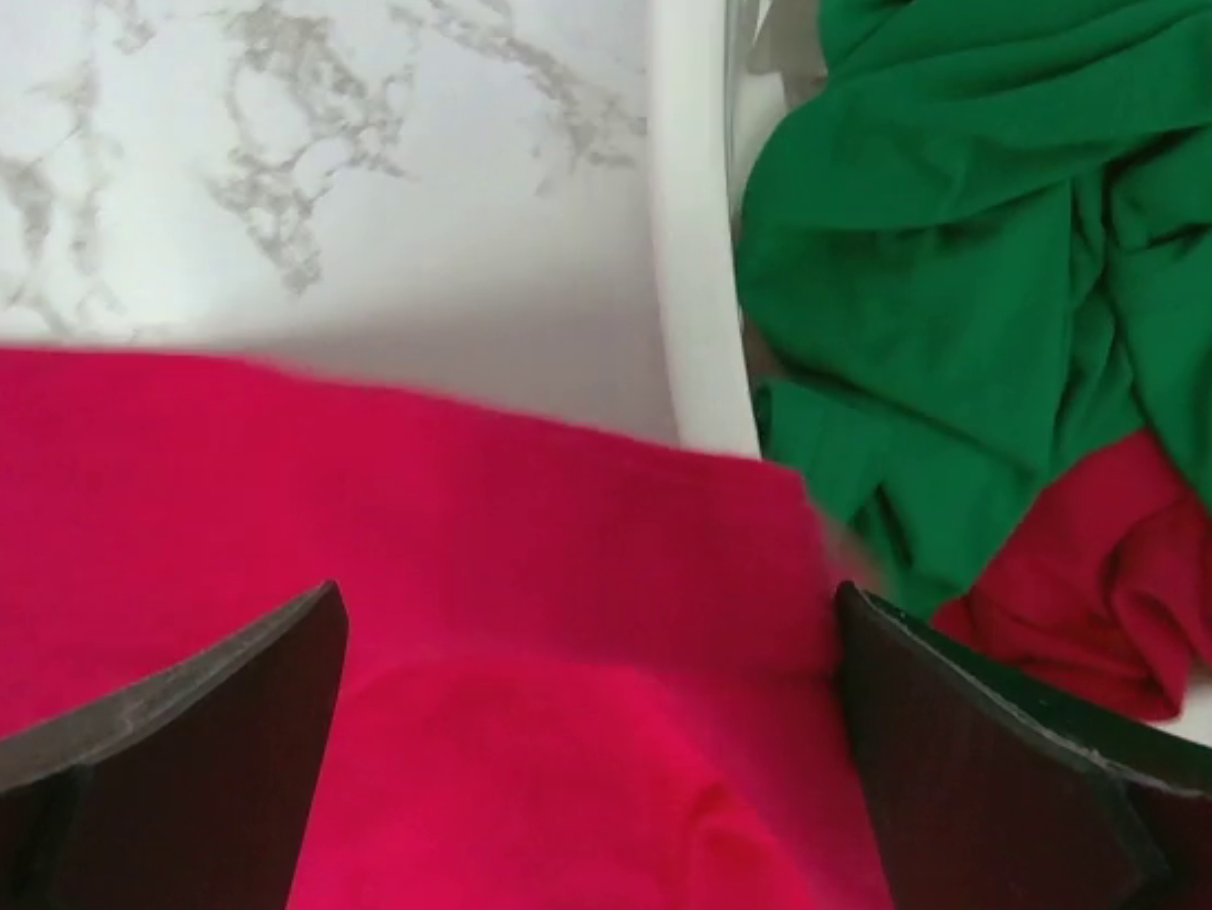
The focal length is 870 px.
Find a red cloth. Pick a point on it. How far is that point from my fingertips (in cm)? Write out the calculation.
Where the fingertips would meet: at (583, 611), depth ~ 14.9 cm
Red cloth: at (1115, 588), depth ~ 25.9 cm
Ahead = object depth - fingertip depth = 25.9 - 14.9 = 11.0 cm
Right of the fingertips ~ 16.0 cm
Down from the fingertips ~ 0.9 cm
Total distance = sqrt(ahead**2 + right**2 + down**2) = sqrt(11.0**2 + 16.0**2 + 0.9**2) = 19.4 cm
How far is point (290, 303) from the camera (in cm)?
28.7
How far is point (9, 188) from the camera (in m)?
0.284
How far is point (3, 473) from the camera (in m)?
0.279
